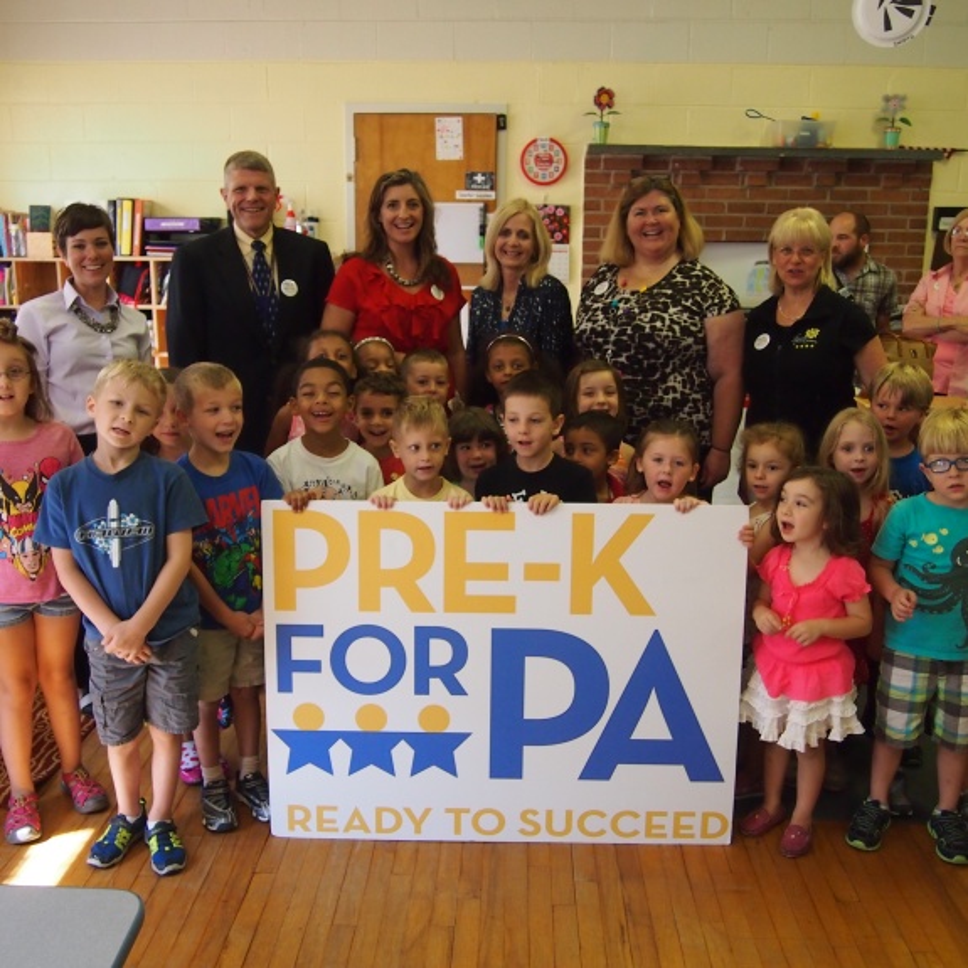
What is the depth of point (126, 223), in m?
5.773
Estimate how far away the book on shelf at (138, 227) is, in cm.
578.1
